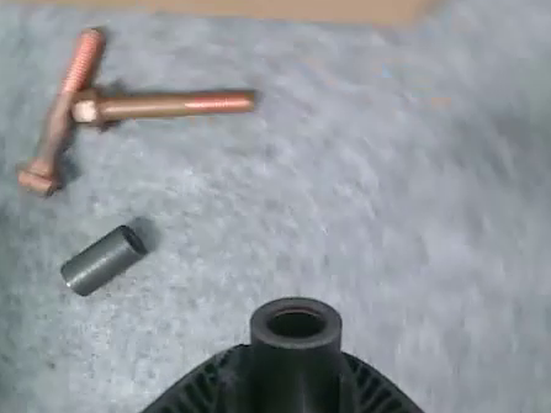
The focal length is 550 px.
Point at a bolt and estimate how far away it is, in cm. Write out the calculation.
Pixel: (40, 176)
Edge pixels: (33, 191), (104, 34)
Span in the image = sqrt((104 - 33)^2 + (191 - 34)^2) = 172 px
True span ≈ 7.6 cm
Depth = focal length * true span / span in the image = 550 * 7.6 / 172 = 24.3 cm
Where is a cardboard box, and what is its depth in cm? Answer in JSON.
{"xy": [333, 0], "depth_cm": 22.4}
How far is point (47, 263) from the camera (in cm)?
26.5
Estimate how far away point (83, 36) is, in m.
0.244
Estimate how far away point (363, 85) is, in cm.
25.4
